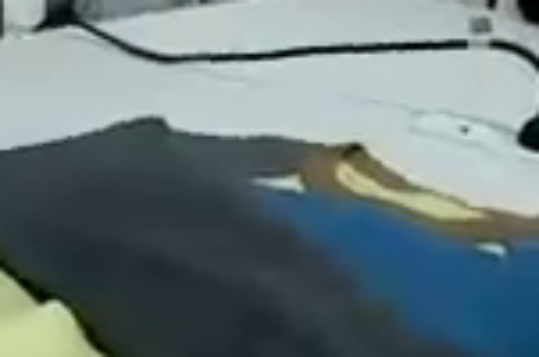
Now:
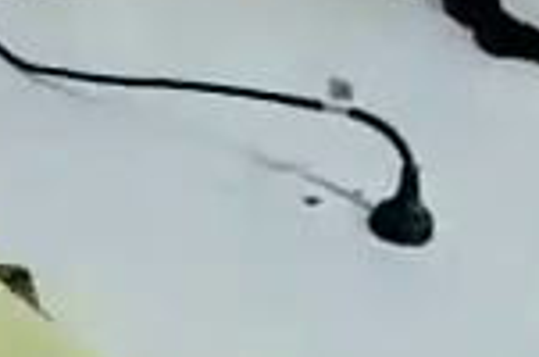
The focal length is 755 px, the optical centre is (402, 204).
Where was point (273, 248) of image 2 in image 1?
[438, 161]
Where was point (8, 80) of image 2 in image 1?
[143, 69]
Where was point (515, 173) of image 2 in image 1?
out of view
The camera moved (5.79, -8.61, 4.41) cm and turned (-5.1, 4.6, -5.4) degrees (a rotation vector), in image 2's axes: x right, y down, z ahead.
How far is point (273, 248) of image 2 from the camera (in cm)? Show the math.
Same point in image 1: (438, 161)
Lens distortion: small
Without the rotation = (438, 161) rotated by (5.1, -4.6, 5.4) degrees = (385, 94)
Disparity in y = 94 - 248 = -154 px
Pixels from centre = 94 - 204 = -110 px
Depth = (focal length · move down - pixels from centre · move ahead) / disparity = (755 · (-8.61) - (-110) · 4.41) / (-154) = (-6500.55 - (-485.1)) / (-154) = -6015.45 / (-154) = 39.1 cm
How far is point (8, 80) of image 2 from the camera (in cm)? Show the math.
Same point in image 1: (143, 69)
Lens distortion: too large to triangulate
Depth ≈ 50.6 cm
